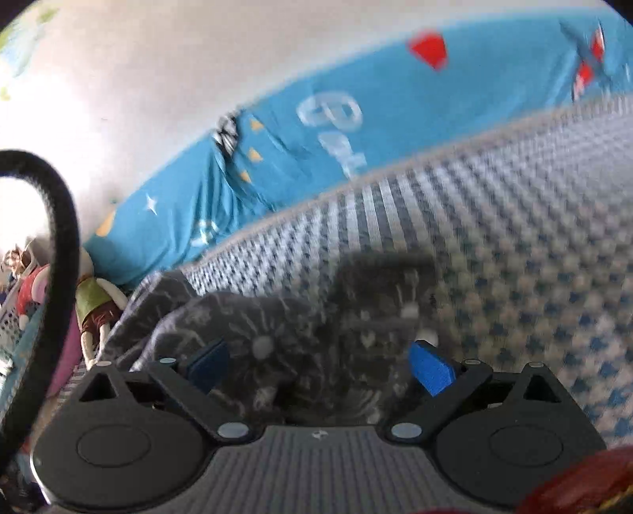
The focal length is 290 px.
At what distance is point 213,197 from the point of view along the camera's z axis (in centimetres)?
45.7

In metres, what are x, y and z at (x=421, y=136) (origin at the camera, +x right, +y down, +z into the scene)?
(0.147, -0.196, 0.377)

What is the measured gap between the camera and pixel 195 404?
6.4 cm

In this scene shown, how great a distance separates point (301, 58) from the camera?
0.40 m

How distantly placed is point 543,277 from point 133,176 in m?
0.70

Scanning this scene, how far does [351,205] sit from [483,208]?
17.4 centimetres

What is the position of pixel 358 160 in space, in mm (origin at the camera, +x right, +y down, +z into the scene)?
(57, -163, 409)

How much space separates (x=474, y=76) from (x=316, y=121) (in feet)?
0.82

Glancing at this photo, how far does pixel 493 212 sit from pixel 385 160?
0.20m

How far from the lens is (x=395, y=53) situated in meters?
0.33

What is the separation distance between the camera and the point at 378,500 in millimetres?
37

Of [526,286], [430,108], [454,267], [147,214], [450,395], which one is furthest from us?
[147,214]

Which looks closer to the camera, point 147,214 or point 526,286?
point 526,286

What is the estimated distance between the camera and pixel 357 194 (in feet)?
1.30

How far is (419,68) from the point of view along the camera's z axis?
1.086 ft

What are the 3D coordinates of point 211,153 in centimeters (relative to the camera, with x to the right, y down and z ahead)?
(-17.6, -19.2, 42.9)

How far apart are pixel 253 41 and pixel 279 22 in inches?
2.14

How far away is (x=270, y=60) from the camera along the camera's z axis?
0.40 meters

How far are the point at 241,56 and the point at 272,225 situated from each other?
12.01 inches

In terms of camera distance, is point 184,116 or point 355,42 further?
point 184,116

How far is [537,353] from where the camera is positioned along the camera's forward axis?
15.5 cm

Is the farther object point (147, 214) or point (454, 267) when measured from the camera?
point (147, 214)

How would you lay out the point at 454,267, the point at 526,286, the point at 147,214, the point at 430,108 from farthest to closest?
1. the point at 147,214
2. the point at 430,108
3. the point at 454,267
4. the point at 526,286
